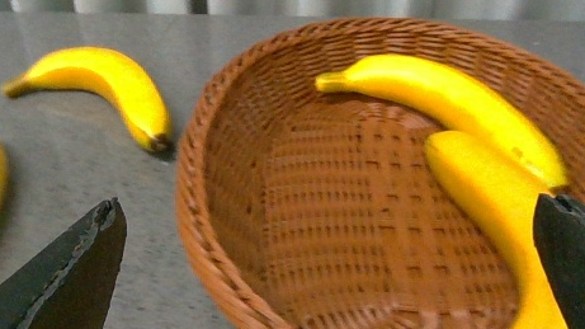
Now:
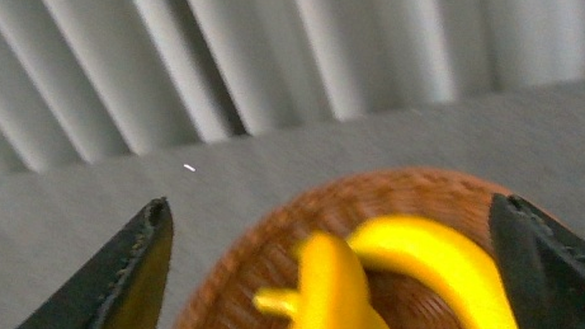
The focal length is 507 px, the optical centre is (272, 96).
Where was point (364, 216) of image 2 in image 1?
[360, 55]
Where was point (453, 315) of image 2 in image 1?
[435, 132]
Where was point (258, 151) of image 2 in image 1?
[221, 25]
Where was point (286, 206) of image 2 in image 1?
[295, 31]
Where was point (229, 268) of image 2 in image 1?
[247, 63]
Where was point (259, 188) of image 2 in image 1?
[229, 49]
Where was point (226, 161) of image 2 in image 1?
[188, 28]
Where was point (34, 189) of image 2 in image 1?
out of view
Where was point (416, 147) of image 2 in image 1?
hidden
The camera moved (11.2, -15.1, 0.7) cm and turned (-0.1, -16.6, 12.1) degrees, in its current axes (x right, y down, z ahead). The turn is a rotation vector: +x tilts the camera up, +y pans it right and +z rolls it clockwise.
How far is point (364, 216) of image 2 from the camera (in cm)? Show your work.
In image 1: (360, 55)
Lens distortion: small
With the camera's turn undone = (360, 55) rotated by (0.1, 16.6, -12.1) degrees = (511, 14)
Parallax in y = 14 - 216 = -202 px
Pixels from centre = 14 - 96 = -82 px
Depth = (focal length · move down - pixels from centre · move ahead) / parallax = (507 · (-15.1) - (-82) · 0.7) / (-202) = (-7655.7 - (-57.4)) / (-202) = -7598.3 / (-202) = 37.6 cm
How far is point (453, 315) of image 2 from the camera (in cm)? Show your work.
In image 1: (435, 132)
Lens distortion: small
With the camera's turn undone = (435, 132) rotated by (0.1, 16.6, -12.1) degrees = (623, 79)
Parallax in y = 79 - 315 = -236 px
Pixels from centre = 79 - 96 = -17 px
Depth = (focal length · move down - pixels from centre · move ahead) / parallax = (507 · (-15.1) - (-17) · 0.7) / (-236) = (-7655.7 - (-11.9)) / (-236) = -7643.8 / (-236) = 32.4 cm
